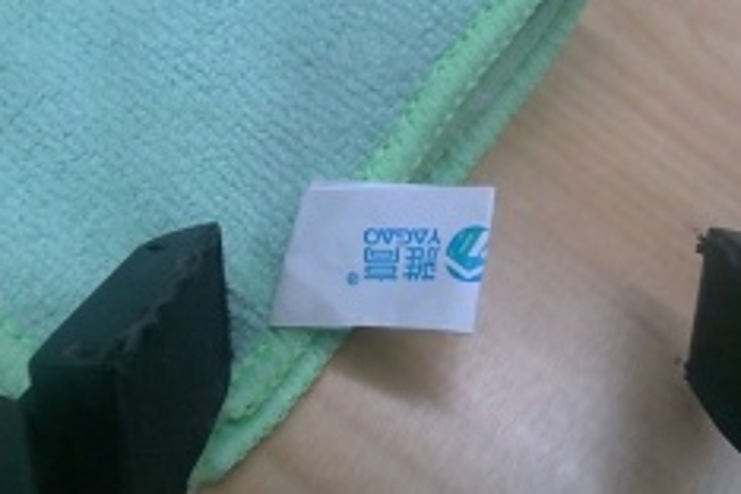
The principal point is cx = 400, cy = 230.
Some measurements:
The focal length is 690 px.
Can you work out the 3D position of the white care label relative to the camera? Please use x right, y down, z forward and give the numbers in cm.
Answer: (-0.2, 0.3, 8.7)
